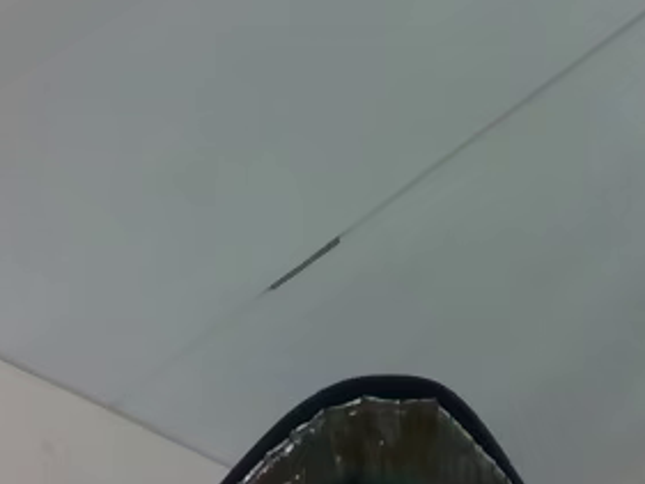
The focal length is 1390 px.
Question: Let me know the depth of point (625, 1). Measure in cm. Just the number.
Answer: 65.5

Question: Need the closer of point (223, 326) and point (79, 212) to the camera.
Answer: point (79, 212)

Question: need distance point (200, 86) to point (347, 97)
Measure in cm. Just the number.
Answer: 8.1

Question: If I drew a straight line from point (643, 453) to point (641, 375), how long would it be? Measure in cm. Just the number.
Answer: 22.0

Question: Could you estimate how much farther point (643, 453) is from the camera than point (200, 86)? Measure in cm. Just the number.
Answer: 76.8

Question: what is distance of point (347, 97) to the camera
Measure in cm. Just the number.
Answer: 60.8

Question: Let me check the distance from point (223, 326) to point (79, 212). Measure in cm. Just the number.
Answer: 15.6

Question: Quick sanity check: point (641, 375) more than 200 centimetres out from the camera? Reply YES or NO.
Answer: NO.

